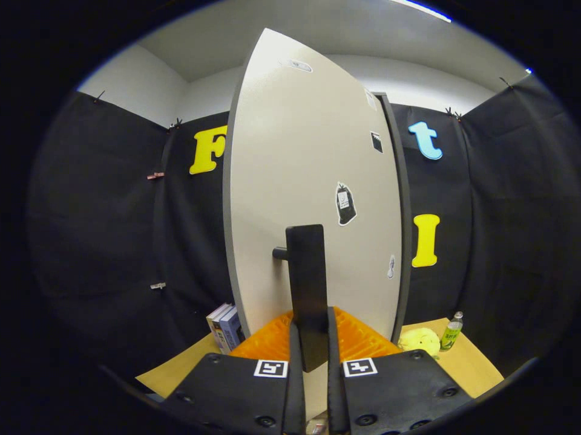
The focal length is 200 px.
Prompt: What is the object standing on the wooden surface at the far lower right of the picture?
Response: Bottle

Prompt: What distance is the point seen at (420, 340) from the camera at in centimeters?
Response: The camera's distance to the point seen at (420, 340) comes out to 45 centimetres.

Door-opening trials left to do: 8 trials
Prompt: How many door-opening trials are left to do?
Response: There are 8 trials left to do.

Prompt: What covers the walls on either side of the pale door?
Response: The walls on either side are covered with black fabric.

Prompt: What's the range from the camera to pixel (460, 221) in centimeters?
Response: From where the picture was taken, pixel (460, 221) is about 81 centimetres away.

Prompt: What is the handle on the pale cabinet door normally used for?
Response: Opening and closing the door

